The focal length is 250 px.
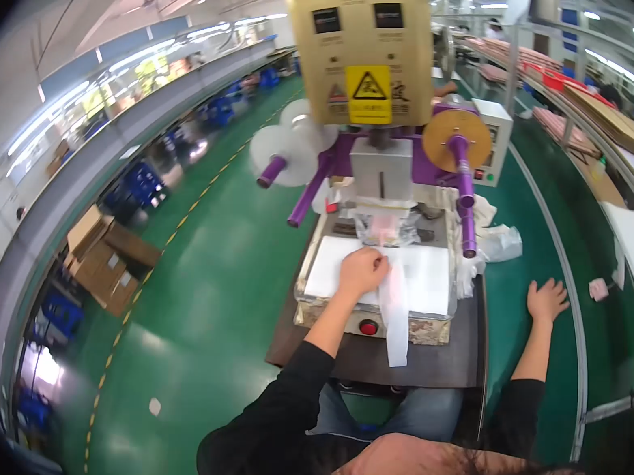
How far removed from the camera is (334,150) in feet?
2.024

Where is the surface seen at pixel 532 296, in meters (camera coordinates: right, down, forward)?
(0.538, 0.153, 0.442)

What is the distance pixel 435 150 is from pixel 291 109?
34.2 centimetres

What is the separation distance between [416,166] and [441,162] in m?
0.114

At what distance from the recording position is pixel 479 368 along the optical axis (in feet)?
1.475

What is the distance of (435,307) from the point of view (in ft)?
1.633

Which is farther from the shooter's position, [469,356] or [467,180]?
[469,356]

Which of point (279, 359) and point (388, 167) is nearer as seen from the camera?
point (388, 167)

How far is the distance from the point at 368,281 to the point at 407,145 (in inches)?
11.68

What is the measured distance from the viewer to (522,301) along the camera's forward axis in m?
0.453

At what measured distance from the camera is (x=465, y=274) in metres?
0.581

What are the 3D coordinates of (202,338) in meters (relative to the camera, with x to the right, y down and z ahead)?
(-1.206, 1.057, 2.272)

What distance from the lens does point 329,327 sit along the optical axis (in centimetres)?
49.8

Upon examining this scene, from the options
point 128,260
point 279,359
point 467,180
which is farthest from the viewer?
point 128,260

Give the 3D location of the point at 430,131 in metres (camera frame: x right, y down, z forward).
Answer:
(0.225, -0.214, 0.433)

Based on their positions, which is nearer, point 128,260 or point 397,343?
point 397,343

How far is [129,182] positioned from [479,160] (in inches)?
126.59

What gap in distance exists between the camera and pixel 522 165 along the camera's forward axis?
0.769 meters

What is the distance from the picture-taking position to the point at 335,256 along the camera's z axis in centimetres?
64.0

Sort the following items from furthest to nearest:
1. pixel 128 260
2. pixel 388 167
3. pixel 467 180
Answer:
pixel 128 260 → pixel 388 167 → pixel 467 180

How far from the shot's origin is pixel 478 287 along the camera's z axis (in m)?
0.575

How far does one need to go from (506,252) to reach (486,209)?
20.2cm

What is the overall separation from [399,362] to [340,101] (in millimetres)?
492
